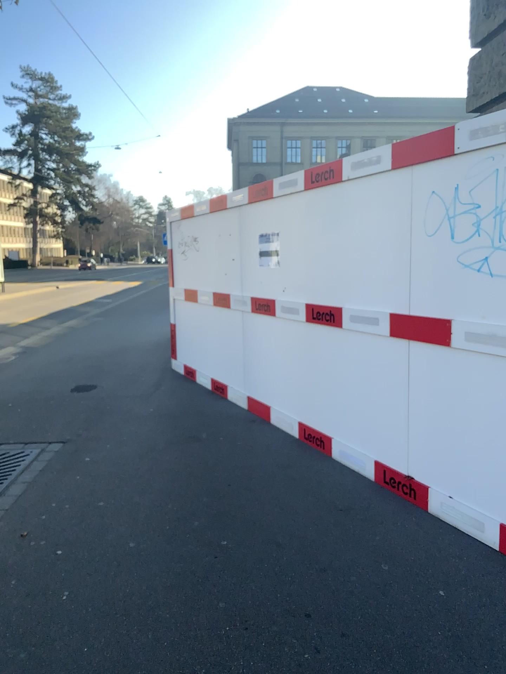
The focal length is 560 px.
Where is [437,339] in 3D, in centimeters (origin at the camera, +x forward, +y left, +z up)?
(311, -102, -6)

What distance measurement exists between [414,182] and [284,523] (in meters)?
2.06

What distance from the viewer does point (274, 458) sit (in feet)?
13.7

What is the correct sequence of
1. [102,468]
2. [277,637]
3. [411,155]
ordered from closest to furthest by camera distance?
1. [277,637]
2. [411,155]
3. [102,468]

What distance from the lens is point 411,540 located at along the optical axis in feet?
9.61

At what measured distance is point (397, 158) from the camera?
3242 mm

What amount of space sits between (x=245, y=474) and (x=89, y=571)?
54.6 inches

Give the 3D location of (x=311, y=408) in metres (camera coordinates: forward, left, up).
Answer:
(4.44, -0.47, -0.62)

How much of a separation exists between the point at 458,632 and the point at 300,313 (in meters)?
2.66

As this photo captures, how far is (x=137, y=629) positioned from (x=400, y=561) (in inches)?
50.0

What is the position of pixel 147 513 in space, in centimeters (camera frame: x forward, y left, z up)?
(332, 61, -108)

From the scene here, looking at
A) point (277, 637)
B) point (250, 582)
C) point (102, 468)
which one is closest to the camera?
point (277, 637)

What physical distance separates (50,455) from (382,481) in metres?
2.50

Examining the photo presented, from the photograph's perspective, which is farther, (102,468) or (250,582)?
(102,468)

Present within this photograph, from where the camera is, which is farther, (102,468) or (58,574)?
(102,468)

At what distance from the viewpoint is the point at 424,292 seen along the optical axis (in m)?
3.19

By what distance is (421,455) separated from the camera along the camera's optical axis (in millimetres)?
3307

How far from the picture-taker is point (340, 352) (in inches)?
159

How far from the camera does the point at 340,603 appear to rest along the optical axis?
7.94 ft

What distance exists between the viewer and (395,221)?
11.1 feet

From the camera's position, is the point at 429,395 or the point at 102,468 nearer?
the point at 429,395

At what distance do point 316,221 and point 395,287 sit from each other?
1.01 meters

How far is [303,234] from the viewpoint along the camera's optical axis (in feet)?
14.3
